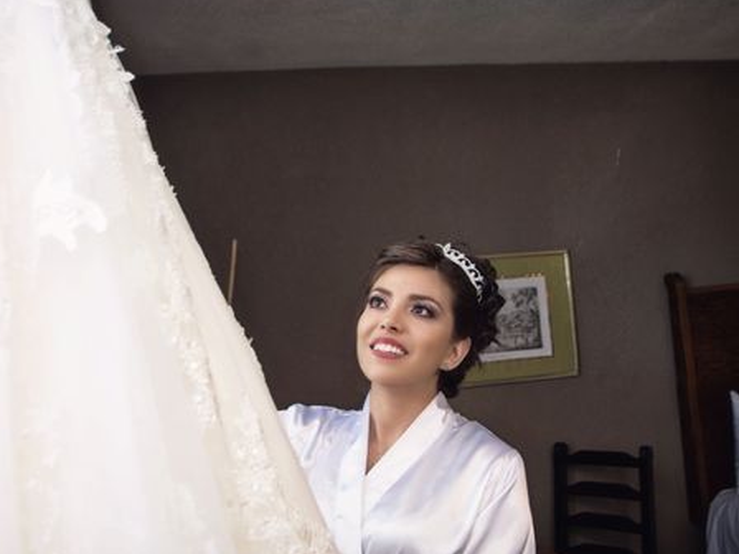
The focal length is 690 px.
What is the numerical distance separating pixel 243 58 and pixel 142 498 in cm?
277

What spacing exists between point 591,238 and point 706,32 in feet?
3.66

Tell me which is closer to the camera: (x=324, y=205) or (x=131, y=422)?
(x=131, y=422)

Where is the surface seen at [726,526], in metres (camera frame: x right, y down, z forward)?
(1.66, 1.16, 3.38)

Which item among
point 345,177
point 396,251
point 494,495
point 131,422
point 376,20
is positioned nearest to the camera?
point 131,422

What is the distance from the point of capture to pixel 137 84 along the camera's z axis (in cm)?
320

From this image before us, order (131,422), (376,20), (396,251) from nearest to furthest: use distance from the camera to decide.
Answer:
(131,422) < (396,251) < (376,20)

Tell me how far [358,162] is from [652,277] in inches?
66.3

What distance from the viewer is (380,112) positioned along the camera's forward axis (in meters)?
3.49

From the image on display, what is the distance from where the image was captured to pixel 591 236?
3.73 m

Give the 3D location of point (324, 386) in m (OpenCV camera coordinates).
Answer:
(-0.22, 0.52, 3.28)

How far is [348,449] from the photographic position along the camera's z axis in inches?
65.6

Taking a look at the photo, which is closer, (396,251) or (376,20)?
(396,251)

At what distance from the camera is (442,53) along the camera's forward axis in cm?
338

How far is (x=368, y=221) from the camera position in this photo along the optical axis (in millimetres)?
3435

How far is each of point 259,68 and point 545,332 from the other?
1.94 meters

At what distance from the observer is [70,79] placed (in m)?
0.83

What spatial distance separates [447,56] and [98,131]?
284 centimetres

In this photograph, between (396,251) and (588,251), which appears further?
(588,251)

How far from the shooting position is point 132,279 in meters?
0.80

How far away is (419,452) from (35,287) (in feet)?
3.39

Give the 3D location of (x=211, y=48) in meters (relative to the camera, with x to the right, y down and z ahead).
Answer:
(-0.69, -1.00, 2.99)

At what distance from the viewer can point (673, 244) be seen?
384 cm
